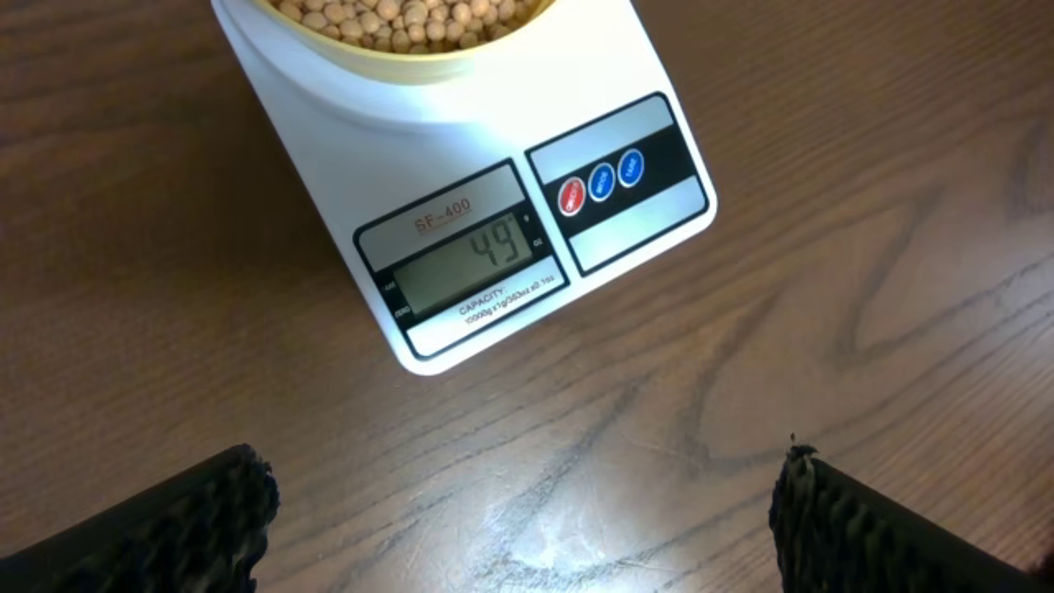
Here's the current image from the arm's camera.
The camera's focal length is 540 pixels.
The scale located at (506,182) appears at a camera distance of 8.2 inches.
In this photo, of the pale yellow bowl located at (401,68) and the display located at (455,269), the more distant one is the display.
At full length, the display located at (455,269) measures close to 2.0 inches.
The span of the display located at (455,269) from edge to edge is 0.8 inches.
